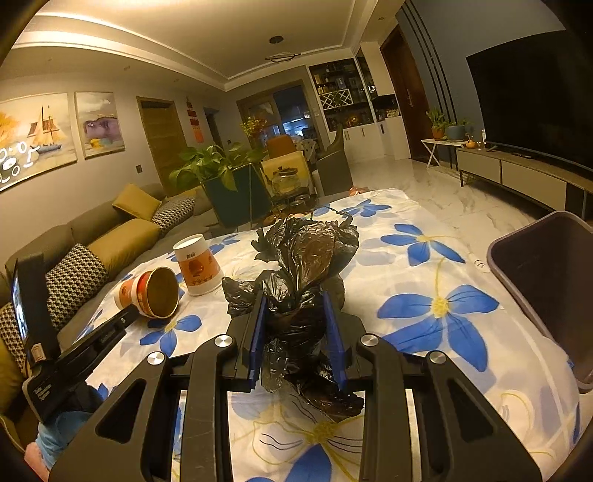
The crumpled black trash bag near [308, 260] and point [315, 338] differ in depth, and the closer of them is point [315, 338].
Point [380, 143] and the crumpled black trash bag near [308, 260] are 5.00 metres apart.
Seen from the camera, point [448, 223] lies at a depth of 1.32 metres.
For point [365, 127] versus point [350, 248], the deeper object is point [365, 127].
